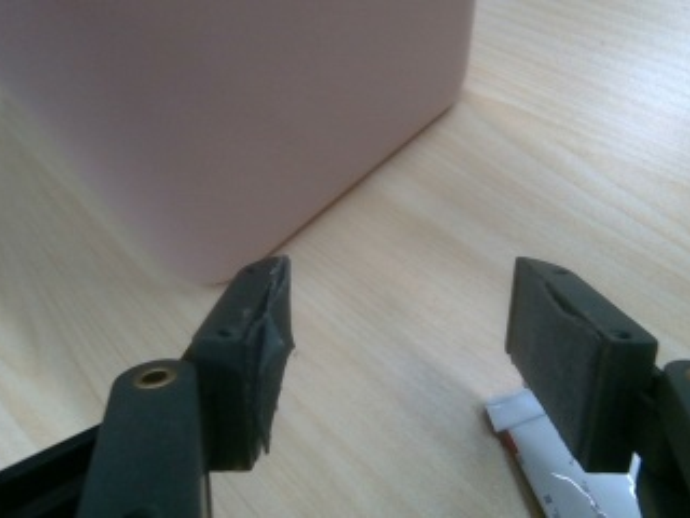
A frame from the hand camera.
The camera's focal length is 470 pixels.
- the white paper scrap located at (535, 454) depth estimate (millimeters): 118
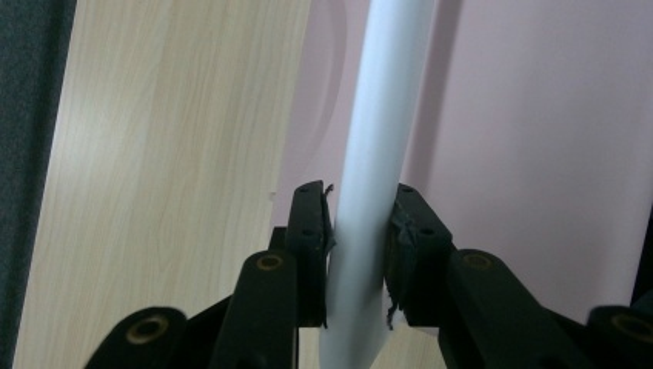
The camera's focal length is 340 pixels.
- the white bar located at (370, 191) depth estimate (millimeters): 90
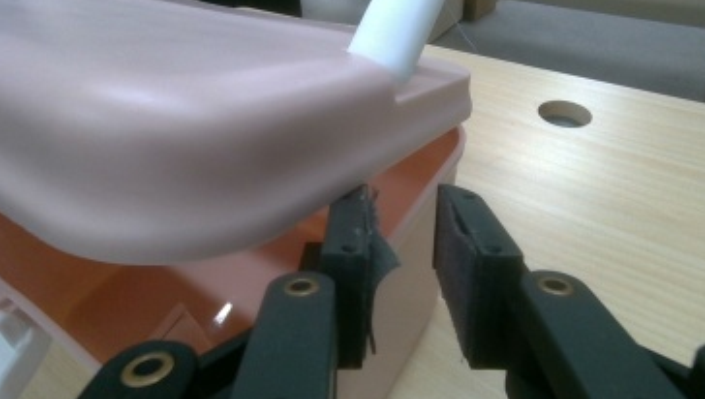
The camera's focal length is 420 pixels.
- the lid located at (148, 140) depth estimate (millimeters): 70
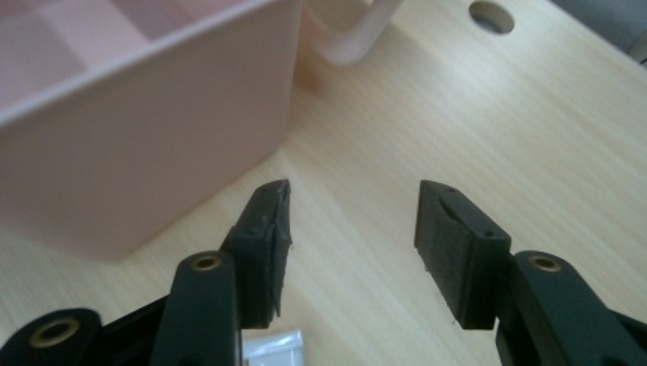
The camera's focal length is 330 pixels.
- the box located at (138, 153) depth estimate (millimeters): 136
